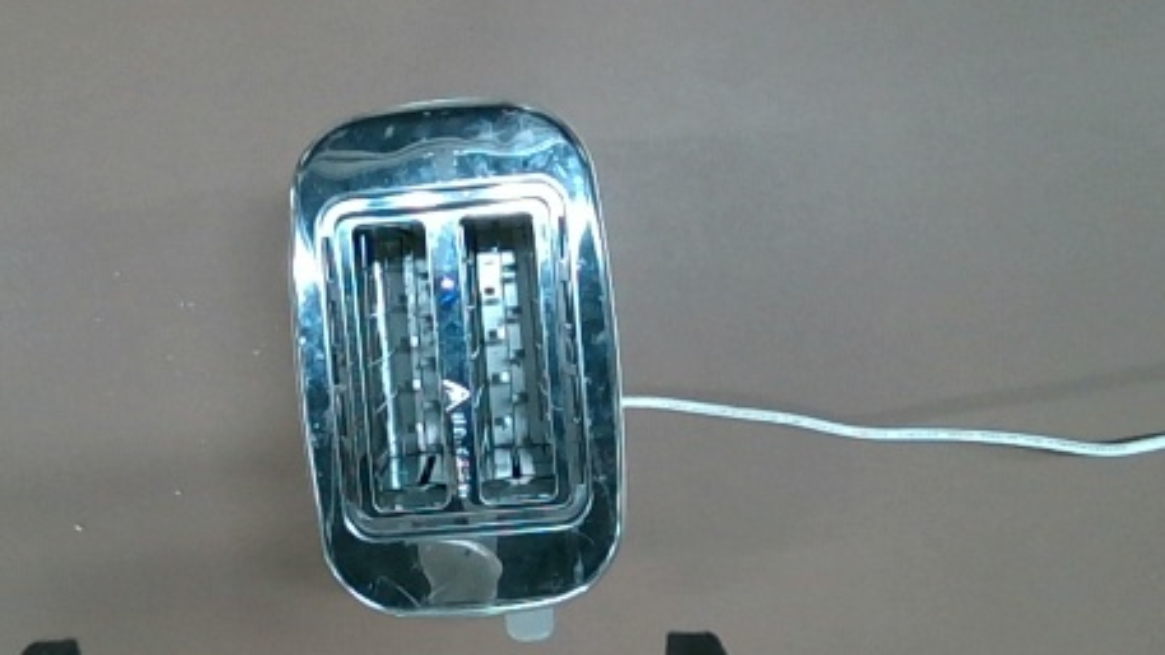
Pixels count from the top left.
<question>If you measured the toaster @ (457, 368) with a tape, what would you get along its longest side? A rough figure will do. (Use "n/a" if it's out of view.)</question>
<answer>around 25 cm</answer>
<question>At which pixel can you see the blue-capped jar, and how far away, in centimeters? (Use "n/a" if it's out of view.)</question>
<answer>n/a</answer>
